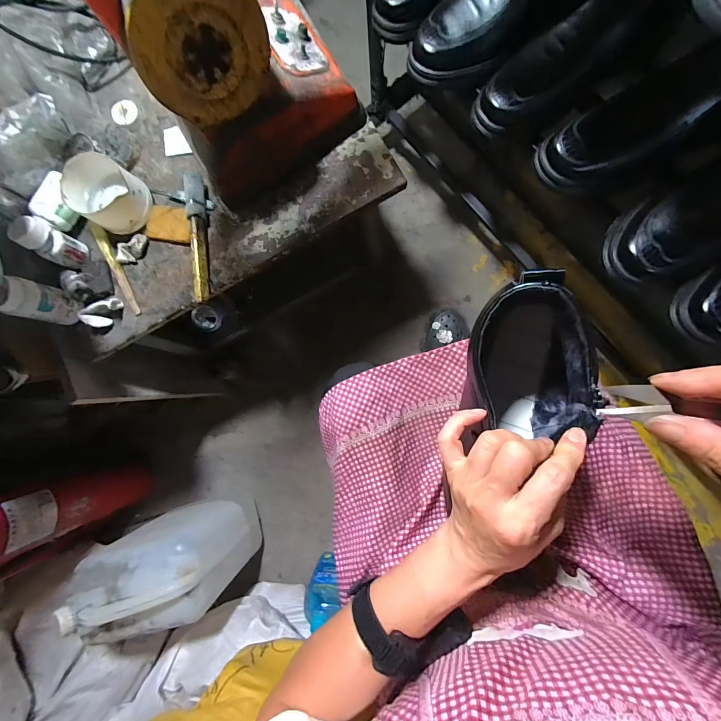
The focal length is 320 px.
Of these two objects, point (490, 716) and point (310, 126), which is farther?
point (310, 126)

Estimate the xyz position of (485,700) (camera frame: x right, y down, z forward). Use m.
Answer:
(0.078, 0.212, 0.200)

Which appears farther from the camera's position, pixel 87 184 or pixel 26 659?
pixel 26 659

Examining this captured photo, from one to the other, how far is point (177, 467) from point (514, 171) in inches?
44.67

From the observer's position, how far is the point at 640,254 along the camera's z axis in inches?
15.57

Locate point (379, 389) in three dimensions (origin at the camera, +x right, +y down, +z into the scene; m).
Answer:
(0.024, 0.037, 0.408)

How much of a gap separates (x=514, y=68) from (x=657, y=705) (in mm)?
620

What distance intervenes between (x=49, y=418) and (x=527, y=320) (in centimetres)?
83.0

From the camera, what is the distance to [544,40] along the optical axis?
0.402m

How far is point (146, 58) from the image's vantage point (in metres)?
0.296

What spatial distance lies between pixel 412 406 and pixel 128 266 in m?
0.471

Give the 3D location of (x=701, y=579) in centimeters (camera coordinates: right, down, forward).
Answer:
(33.0, 21.2, 31.1)

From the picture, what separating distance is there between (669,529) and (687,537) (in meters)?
0.017

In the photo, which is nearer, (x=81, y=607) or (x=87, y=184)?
(x=87, y=184)

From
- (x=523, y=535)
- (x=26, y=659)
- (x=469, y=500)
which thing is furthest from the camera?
(x=26, y=659)

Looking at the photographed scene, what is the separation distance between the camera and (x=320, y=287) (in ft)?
2.339

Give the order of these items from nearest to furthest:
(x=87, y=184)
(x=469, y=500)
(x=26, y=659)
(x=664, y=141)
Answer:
(x=469, y=500)
(x=664, y=141)
(x=87, y=184)
(x=26, y=659)

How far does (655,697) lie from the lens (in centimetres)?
17.9

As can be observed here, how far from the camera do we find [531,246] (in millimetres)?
847

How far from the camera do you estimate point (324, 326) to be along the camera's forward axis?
2.445 feet

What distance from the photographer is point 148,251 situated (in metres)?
0.487

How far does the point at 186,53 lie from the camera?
30.8 centimetres

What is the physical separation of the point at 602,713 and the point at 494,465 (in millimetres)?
137
